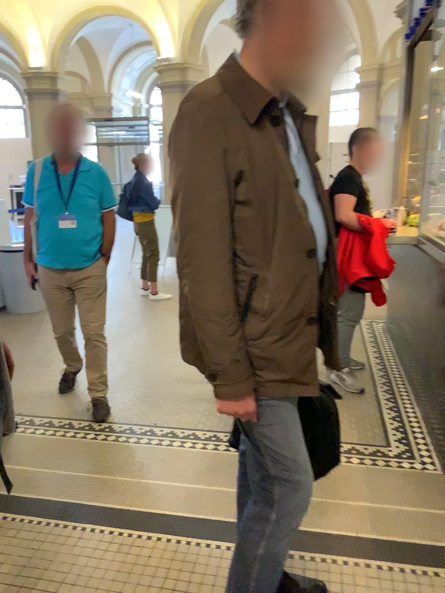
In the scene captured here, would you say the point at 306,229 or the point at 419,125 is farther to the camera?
the point at 419,125

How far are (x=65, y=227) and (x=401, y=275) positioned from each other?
2281 mm

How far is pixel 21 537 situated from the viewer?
6.52 feet

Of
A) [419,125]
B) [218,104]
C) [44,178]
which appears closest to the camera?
[218,104]

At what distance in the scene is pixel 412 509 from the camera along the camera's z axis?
2.11 m

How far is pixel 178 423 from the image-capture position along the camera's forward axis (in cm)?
286

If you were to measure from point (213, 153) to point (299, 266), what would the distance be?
337 mm

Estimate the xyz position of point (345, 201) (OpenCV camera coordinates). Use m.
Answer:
(0.79, -0.60, 3.19)

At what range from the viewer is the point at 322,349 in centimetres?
139

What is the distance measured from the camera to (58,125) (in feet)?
9.04

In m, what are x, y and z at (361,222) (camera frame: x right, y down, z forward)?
(0.89, -0.47, 3.19)

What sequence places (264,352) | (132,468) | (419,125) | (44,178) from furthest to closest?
(419,125) → (44,178) → (132,468) → (264,352)

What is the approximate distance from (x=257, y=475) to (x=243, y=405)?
0.80 ft

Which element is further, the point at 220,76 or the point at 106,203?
the point at 106,203

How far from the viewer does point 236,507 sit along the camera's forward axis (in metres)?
1.66

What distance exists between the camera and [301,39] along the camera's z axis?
1140 millimetres

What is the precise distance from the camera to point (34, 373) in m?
3.64

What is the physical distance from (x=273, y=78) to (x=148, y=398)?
94.7 inches

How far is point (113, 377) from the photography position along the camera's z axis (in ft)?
11.6

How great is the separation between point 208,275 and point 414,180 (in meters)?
2.49

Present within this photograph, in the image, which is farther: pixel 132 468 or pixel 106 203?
pixel 106 203

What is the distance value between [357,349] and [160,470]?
2.10m

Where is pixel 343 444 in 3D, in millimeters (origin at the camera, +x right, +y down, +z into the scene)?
(635, 797, 2625)
